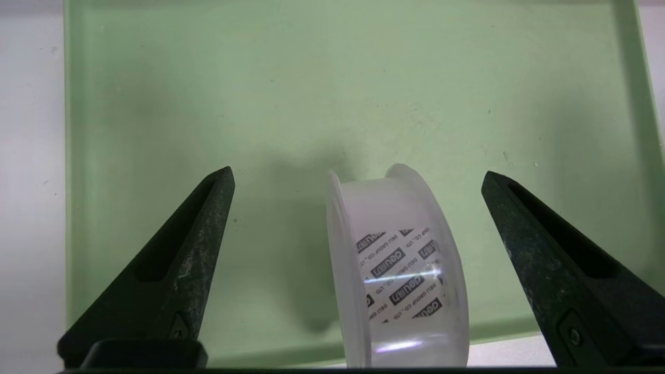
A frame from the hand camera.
point-to-point distance the surface at (649, 85)–the surface at (616, 235):
112 mm
the flat pale-green plastic tray at pixel (156, 104) depth:
208 mm
the surface at (335, 278) z distance from camera:
191 mm
the white translucent round spool range from camera:
113 mm
